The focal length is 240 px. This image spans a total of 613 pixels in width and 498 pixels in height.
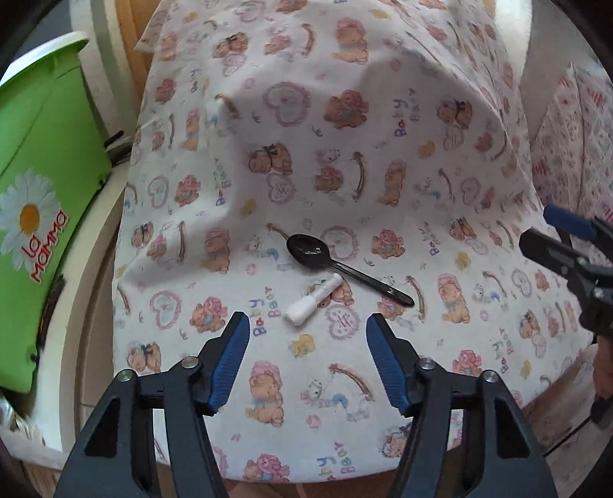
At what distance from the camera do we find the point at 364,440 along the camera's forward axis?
119 millimetres

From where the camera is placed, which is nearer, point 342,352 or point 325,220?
point 342,352

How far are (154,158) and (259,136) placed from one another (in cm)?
13.5

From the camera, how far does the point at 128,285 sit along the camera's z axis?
0.175m

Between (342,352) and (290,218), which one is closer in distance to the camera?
(342,352)

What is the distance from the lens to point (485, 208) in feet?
0.744

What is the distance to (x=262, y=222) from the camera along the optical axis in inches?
8.04

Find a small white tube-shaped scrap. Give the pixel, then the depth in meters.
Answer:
(312, 300), 0.172 meters

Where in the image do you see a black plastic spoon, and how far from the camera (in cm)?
(345, 268), 18.7 cm

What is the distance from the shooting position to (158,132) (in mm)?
197

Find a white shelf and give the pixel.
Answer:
(96,268)

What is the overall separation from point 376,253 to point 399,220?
4.3cm

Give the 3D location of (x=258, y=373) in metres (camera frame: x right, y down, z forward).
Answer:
(-0.033, 0.084, 0.151)

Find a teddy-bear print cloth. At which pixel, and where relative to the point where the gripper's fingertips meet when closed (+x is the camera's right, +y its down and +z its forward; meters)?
(345, 153), offset (0.032, -0.115, 0.041)

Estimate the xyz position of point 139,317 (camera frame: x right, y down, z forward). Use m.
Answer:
(-0.148, 0.055, 0.166)

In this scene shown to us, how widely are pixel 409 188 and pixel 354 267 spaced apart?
0.089 meters

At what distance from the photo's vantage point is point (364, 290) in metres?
0.184

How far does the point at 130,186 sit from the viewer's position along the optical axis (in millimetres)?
213

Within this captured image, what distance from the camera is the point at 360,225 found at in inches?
8.30

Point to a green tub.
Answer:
(42, 184)

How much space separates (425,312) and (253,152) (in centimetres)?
19.0
